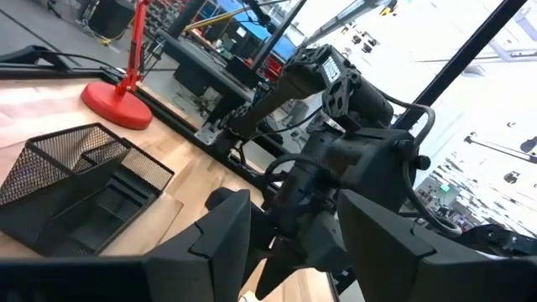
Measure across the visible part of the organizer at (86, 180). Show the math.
Real size: about 14.7 cm
Edge pixels: (18, 157), (128, 223)
Size in pixels = sqrt((128 - 18)^2 + (223 - 157)^2) = 128 px
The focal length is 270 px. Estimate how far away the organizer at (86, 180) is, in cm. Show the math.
Distance from the camera = focal length * real size / size in pixels = 270 * 14.7 / 128 = 31.0 cm
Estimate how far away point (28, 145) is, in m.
0.265
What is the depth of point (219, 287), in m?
0.065
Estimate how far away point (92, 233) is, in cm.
31.9
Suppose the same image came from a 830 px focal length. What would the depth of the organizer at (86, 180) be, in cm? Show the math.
Distance from the camera = focal length * real size / size in pixels = 830 * 14.7 / 128 = 95.3 cm
